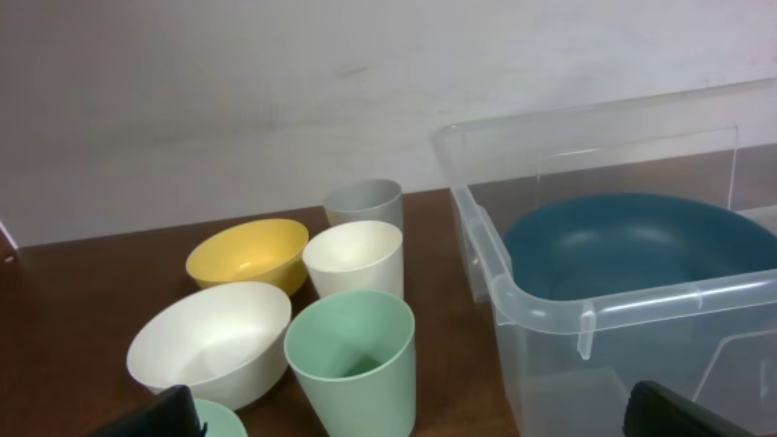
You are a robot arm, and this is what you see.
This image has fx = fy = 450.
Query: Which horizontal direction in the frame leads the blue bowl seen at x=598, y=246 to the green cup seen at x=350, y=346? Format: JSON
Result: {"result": "left"}
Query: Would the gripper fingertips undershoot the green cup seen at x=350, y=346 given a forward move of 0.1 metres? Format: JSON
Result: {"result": true}
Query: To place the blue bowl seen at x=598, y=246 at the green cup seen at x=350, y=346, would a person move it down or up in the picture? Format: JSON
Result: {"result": "down"}
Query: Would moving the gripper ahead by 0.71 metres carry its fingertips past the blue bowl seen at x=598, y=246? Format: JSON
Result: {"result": true}
